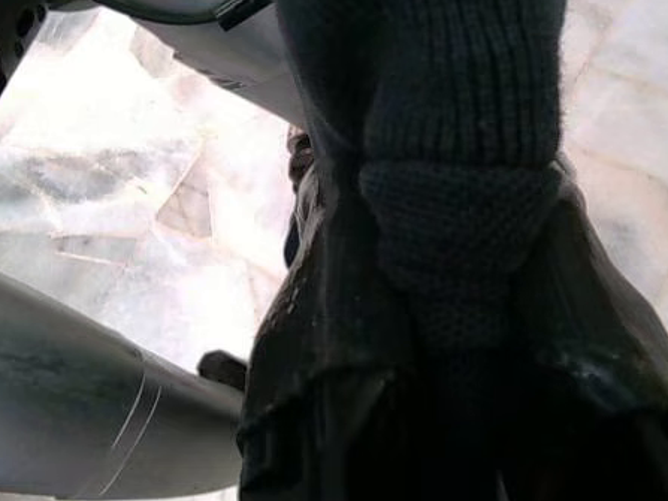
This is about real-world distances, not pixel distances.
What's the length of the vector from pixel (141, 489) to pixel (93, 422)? around 70 millimeters
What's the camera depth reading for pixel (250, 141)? around 1035 millimeters
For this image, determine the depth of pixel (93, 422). around 323 millimeters
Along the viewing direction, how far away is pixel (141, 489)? around 368 millimeters
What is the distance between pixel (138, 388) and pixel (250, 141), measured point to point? around 739 millimeters
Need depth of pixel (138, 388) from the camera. around 345 millimeters
